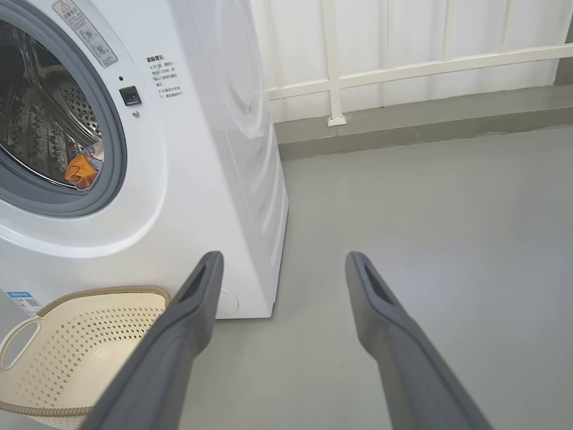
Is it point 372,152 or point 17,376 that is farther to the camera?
point 372,152

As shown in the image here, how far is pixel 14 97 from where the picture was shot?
0.551 metres

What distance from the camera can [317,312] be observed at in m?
0.557

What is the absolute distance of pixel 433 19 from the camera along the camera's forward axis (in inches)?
35.70

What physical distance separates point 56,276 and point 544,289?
0.845m

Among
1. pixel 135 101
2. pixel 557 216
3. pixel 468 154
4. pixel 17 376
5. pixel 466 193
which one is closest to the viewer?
pixel 135 101

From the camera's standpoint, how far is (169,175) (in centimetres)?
39.3

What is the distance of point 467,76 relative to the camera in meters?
1.026

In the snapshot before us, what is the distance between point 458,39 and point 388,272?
0.804 m

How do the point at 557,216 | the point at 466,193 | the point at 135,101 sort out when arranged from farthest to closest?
the point at 466,193 > the point at 557,216 > the point at 135,101

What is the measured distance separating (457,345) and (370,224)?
324mm

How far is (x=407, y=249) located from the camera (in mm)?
641

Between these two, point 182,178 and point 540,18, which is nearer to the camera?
point 182,178

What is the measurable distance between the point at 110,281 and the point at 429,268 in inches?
23.16

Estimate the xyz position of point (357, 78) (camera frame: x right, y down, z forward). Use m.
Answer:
(0.230, -0.438, 0.982)

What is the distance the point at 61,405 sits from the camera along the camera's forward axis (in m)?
0.499

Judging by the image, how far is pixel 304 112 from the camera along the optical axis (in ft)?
3.624

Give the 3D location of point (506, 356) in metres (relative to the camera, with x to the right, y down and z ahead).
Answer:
(0.308, 0.198, 0.431)

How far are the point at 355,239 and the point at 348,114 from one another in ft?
1.986

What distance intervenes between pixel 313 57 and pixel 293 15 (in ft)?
0.452

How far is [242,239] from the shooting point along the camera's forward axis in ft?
1.454

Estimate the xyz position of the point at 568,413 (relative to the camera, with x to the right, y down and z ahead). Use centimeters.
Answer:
(33.7, 23.8, 35.9)

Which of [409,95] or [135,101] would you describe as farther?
[409,95]
